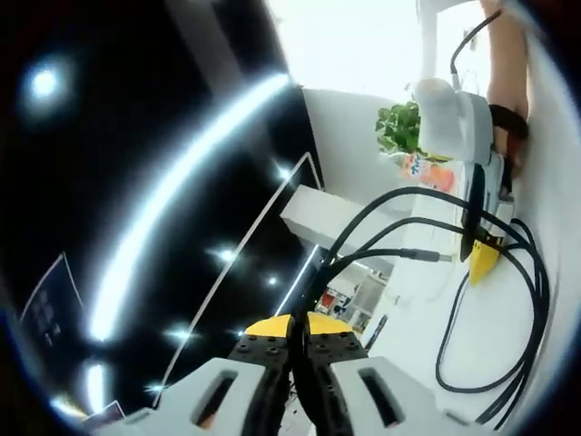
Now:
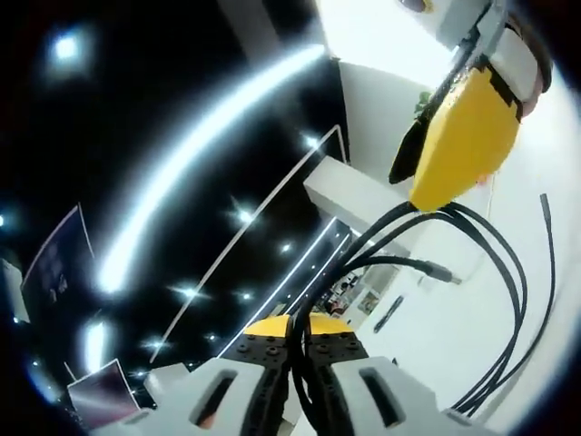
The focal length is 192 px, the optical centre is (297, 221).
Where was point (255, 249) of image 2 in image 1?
[242, 285]
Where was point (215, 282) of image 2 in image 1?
[206, 322]
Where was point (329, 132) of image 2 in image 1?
[300, 160]
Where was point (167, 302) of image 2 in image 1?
[162, 346]
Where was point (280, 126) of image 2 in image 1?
[252, 161]
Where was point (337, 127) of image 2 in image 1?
[307, 155]
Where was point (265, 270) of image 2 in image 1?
[255, 305]
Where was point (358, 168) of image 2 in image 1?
[333, 193]
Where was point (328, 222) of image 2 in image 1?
[311, 250]
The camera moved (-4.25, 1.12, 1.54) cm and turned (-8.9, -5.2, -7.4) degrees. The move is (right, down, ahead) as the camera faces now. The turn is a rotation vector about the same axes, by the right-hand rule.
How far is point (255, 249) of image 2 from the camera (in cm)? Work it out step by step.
In image 1: (242, 285)
Lens distortion: small
Corrected for the turn = (242, 285) rotated by (8.9, 5.2, 7.4) degrees = (257, 246)
Shift in y = 246 - 249 = -3 px, too small to triangulate
Depth by eye ≈ 365.4 cm
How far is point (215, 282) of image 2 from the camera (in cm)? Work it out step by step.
In image 1: (206, 322)
Lens distortion: too large to triangulate
Depth by eye ≈ 328.7 cm
